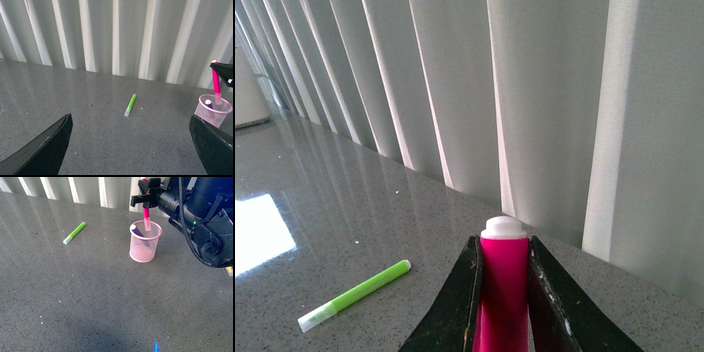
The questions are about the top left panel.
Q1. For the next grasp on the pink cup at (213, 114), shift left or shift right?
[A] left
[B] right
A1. [B] right

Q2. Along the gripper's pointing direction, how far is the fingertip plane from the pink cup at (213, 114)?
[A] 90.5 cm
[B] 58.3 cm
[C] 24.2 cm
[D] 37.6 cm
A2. [C] 24.2 cm

